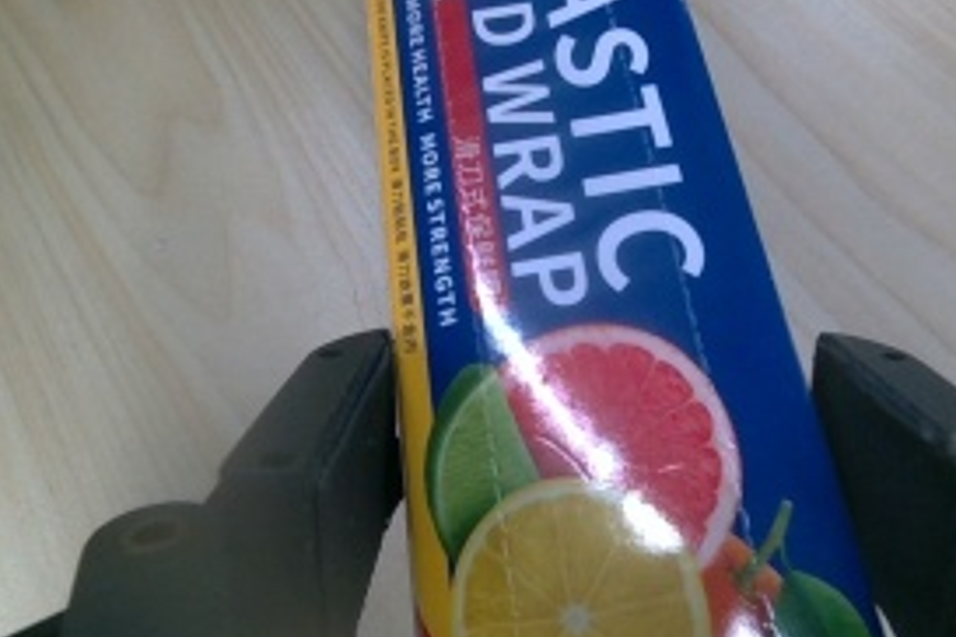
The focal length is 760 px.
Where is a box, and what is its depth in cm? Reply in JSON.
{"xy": [646, 617], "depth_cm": 7.4}
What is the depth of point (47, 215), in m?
0.185
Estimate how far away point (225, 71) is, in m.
0.195
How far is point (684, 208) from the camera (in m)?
0.094
